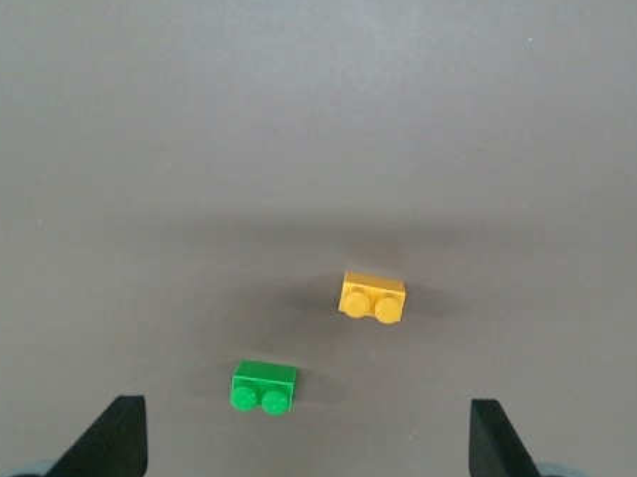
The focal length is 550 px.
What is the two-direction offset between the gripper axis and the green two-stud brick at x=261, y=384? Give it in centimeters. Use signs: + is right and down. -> (-7.6, 15.6)
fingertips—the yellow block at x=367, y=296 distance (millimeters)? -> 375
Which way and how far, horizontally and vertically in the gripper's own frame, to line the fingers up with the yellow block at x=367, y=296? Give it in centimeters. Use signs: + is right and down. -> (3.1, 6.2)
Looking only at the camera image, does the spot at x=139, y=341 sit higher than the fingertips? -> yes
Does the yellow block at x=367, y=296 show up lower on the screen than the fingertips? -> no
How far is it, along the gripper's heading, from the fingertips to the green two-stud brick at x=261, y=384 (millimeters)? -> 379
